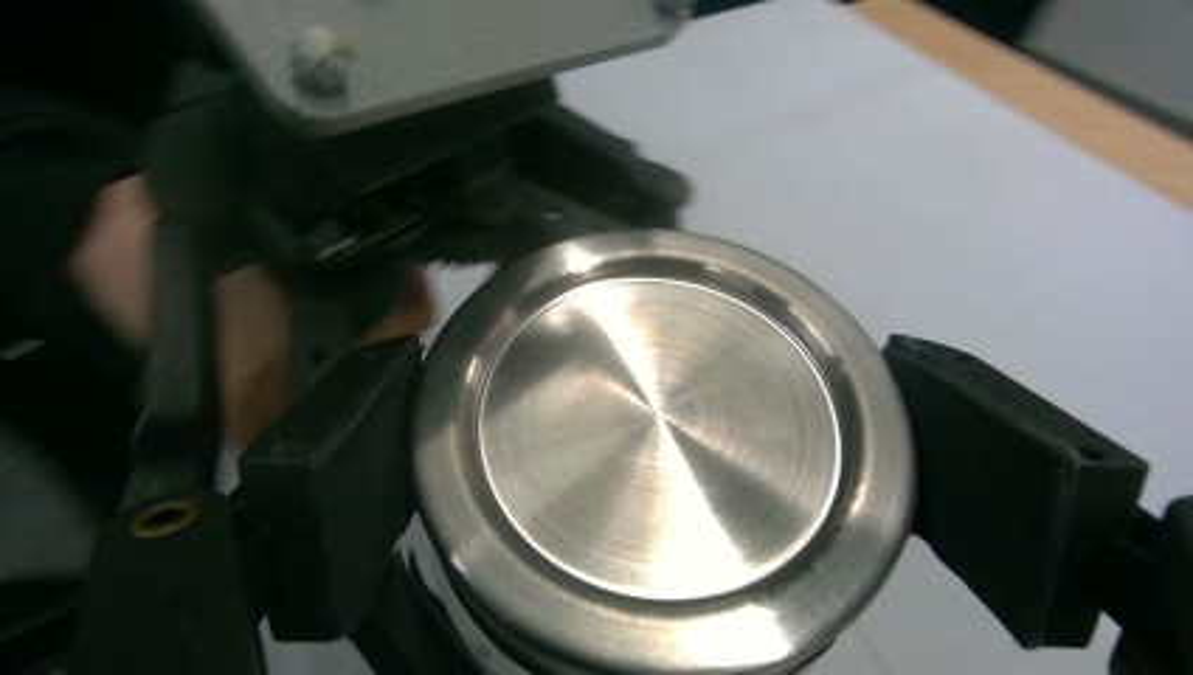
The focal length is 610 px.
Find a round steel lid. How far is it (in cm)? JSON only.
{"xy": [665, 442], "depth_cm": 8.1}
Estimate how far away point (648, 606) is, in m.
0.070
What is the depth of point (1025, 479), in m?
0.070
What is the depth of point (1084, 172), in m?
0.352
